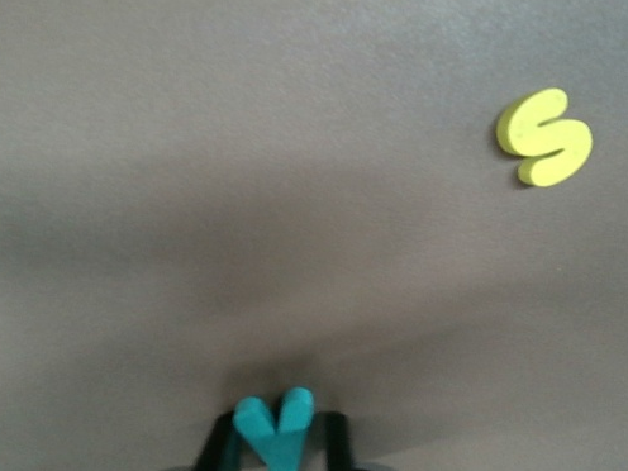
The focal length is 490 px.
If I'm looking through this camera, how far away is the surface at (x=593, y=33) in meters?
0.132
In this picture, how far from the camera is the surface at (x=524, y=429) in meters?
0.157
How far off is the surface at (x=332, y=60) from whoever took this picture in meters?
0.130
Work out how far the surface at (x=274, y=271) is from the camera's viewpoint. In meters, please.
0.141
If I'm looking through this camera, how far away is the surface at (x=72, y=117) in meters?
0.129
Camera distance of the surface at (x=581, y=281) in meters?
0.147
